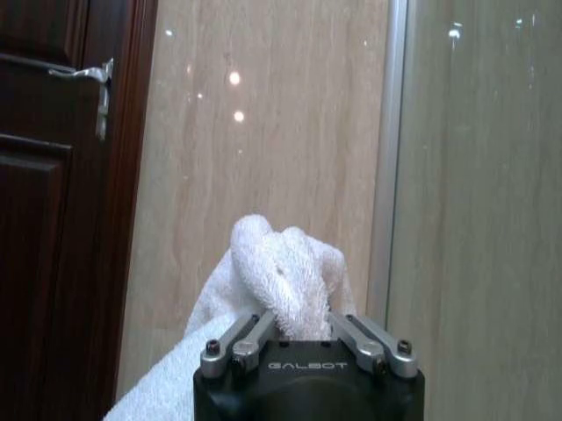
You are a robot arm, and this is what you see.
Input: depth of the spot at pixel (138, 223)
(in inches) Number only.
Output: 22.2
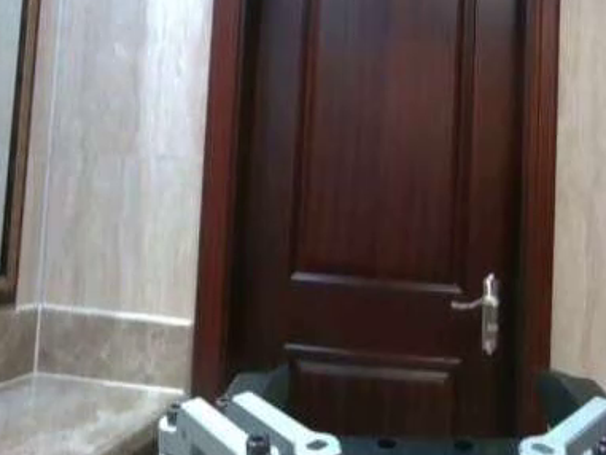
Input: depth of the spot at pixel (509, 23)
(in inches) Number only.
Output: 48.5
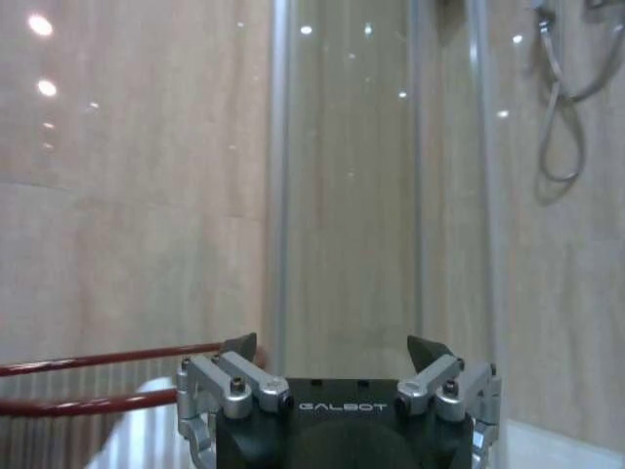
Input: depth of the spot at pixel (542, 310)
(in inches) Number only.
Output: 39.3
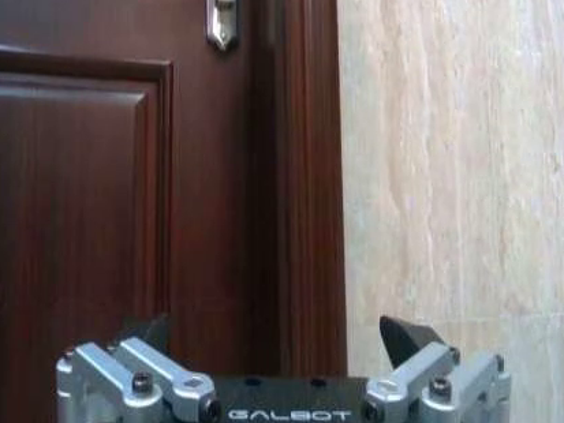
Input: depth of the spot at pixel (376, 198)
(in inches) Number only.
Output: 21.9
